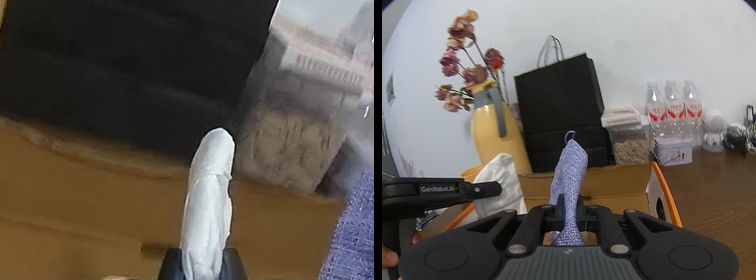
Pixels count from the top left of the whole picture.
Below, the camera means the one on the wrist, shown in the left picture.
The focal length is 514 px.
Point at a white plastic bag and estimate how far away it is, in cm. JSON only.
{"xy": [207, 218], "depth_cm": 13.3}
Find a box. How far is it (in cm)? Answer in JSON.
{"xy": [83, 205], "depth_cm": 31.7}
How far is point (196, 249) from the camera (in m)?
0.13
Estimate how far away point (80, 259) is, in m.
0.31
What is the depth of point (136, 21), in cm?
43.6
